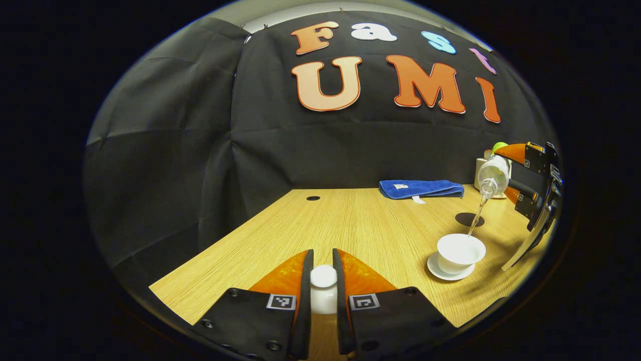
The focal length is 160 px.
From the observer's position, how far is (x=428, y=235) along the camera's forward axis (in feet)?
0.95

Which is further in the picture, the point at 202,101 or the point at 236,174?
the point at 236,174

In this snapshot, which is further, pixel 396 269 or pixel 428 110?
pixel 428 110

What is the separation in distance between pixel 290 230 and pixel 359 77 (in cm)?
70.3

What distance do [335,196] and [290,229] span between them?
1.004ft

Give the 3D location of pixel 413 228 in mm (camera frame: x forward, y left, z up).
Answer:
(334, -231, -127)

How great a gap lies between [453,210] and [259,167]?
2.642ft

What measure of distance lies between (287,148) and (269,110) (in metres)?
0.23

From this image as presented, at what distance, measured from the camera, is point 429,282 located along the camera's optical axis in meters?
0.15

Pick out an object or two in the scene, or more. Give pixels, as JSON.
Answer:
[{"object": "open teacup", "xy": [460, 252]}, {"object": "dark coaster", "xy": [469, 219]}, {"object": "lid", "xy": [323, 288]}]

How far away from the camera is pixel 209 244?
0.48 m

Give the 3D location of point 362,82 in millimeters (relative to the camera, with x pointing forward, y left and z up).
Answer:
(534, -177, 484)

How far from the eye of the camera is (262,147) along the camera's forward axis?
26.75 inches

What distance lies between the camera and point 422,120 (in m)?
0.53

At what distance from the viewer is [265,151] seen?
68.9 centimetres

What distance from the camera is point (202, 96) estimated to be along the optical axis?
408 millimetres

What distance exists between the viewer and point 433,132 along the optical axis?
1.756 ft

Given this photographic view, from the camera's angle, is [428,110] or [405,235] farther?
[428,110]
